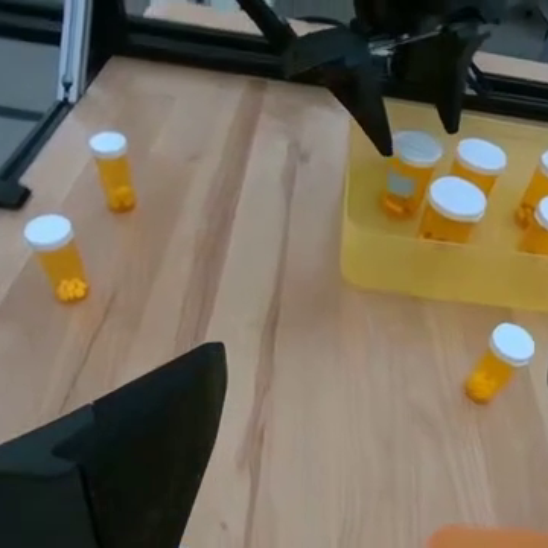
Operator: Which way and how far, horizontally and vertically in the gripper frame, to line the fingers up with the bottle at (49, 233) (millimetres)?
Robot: The gripper should go 189 mm to the left and 25 mm down.
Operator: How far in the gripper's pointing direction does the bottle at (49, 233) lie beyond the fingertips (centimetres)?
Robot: The bottle at (49, 233) is 19.4 cm ahead.
